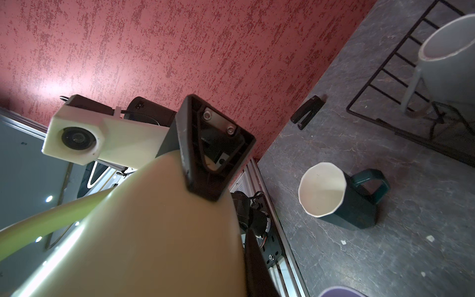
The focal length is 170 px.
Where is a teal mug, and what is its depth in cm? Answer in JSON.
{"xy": [342, 207], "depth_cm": 23.1}
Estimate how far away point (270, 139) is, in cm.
73.7
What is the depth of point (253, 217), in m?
0.451
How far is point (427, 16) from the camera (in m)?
0.350
